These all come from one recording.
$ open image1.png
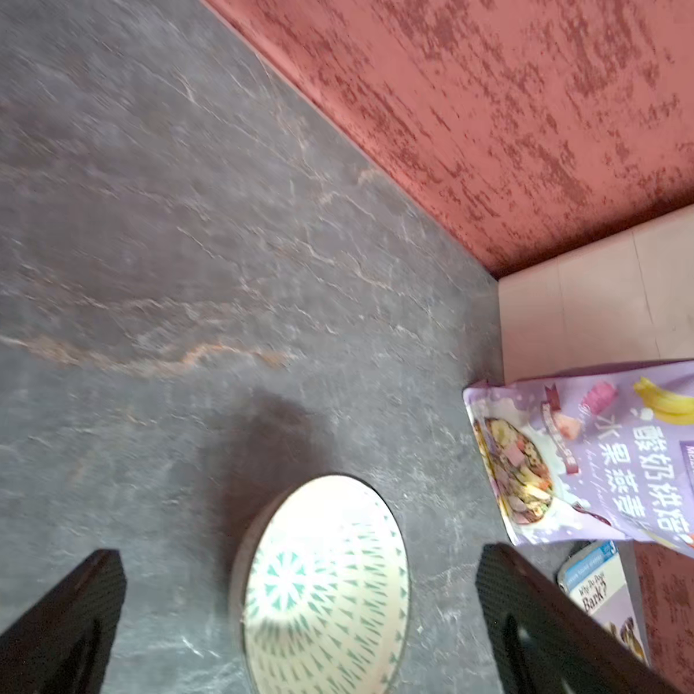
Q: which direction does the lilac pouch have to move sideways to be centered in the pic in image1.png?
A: Left
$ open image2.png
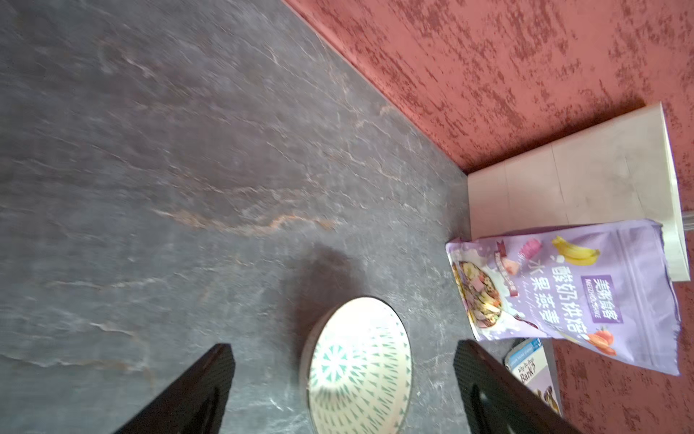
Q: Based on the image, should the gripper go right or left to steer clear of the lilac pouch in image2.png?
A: Left
